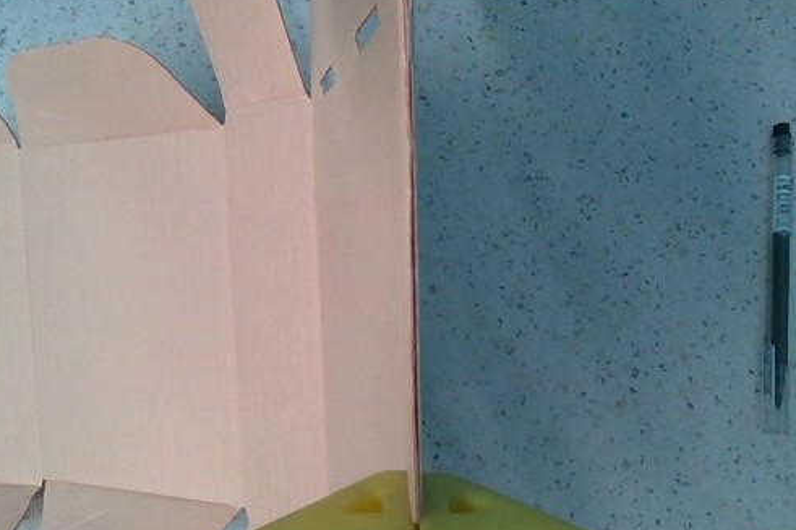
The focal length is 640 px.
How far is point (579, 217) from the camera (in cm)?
29.6
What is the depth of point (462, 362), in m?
0.285
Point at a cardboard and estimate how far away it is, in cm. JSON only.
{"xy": [188, 287], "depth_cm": 23.1}
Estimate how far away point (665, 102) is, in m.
0.304
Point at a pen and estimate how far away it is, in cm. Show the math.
Location: (775, 347)
Edge pixels: (774, 432), (779, 124)
Size in the image = sqrt((779 - 774)^2 + (432 - 124)^2) = 308 px
Actual size ≈ 14.1 cm
Distance from the camera = focal length * actual size / size in the image = 640 * 14.1 / 308 = 29.3 cm
